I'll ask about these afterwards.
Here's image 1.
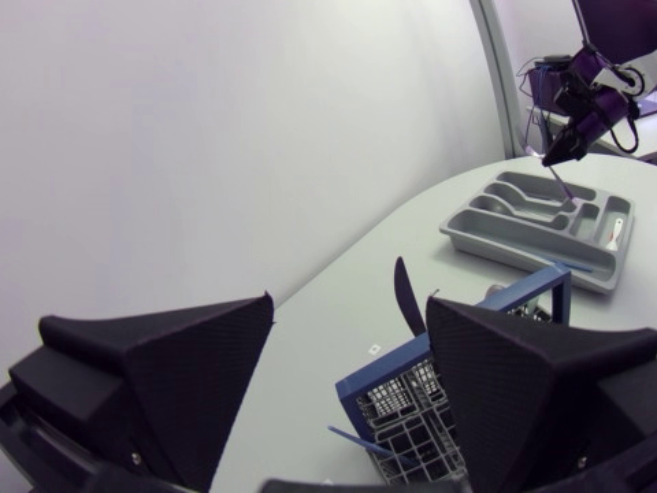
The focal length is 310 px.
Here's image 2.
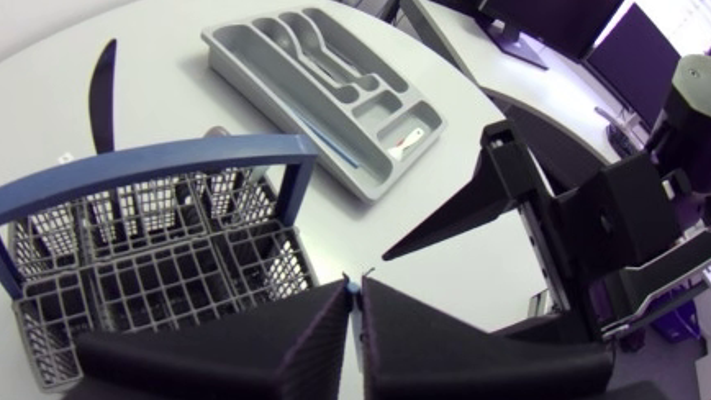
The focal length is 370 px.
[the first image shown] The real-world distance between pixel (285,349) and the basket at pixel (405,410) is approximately 13.1 in.
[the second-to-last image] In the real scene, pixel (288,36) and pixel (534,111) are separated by 47.7 in, point to point.
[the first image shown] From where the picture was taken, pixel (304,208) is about 27.0 in away.
